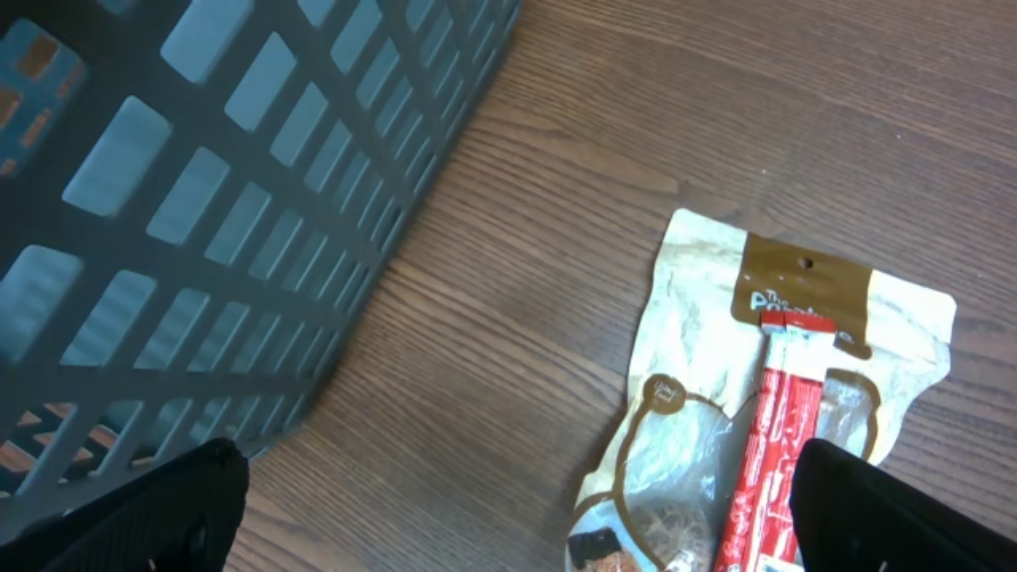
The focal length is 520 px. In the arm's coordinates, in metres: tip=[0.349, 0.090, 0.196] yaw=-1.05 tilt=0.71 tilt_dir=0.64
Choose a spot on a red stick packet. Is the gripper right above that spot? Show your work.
Red stick packet: pixel (760, 542)
Spot straight below the gripper: (543, 437)
Gap right in the image: about 0.099 m
Gap up in the image: about -0.044 m
Image right, in the arm's axes = (cos(yaw), sin(yaw)) = (cos(-1.05), sin(-1.05)) = (0.498, -0.867)
Image up, in the arm's axes = (-sin(yaw), cos(yaw)) = (0.867, 0.498)
Move = gap right * image right + gap up * image up = 0.099 * (0.498, -0.867) + (-0.044) * (0.867, 0.498) = (0.011, -0.108) m
Target = tip + move = (0.349, 0.090) + (0.011, -0.108) = (0.360, -0.018) m
Length of the move = sqrt(0.011^2 + (-0.108)^2) = 0.109 m
Lined up (within 0.02 m)? 0.109 >= 0.02, so no
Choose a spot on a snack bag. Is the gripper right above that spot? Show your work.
Snack bag: pixel (728, 275)
Spot straight below the gripper: (543, 437)
Gap right in the image: about 0.105 m
Gap up in the image: about 0.089 m
Image right, in the arm's axes = (cos(yaw), sin(yaw)) = (cos(-1.05), sin(-1.05)) = (0.498, -0.867)
Image up, in the arm's axes = (-sin(yaw), cos(yaw)) = (0.867, 0.498)
Move = gap right * image right + gap up * image up = 0.105 * (0.498, -0.867) + 0.089 * (0.867, 0.498) = (0.129, -0.047) m
Target = tip + move = (0.349, 0.090) + (0.129, -0.047) = (0.478, 0.043) m
Length of the move = sqrt(0.129^2 + (-0.047)^2) = 0.137 m
Lined up (within 0.02 m)? 0.137 >= 0.02, so no
